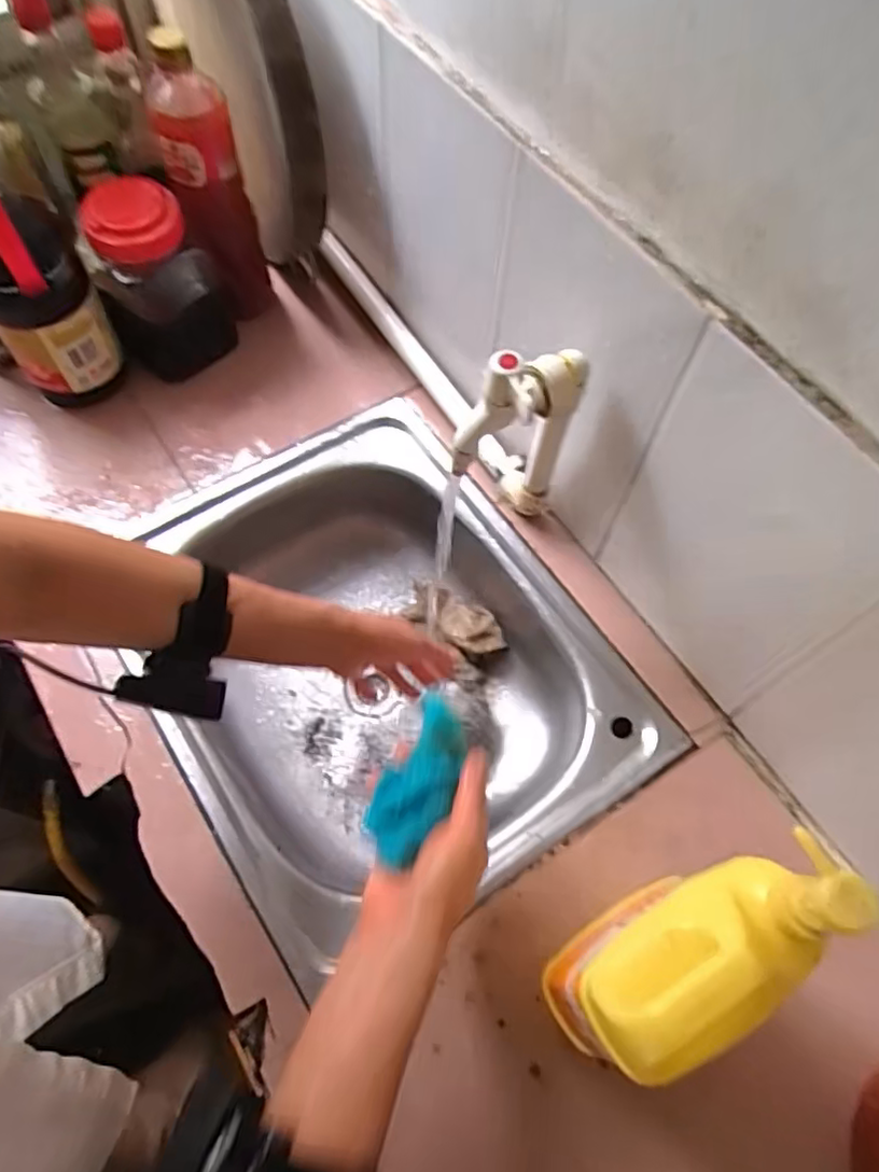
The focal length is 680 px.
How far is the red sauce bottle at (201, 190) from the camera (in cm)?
71.8
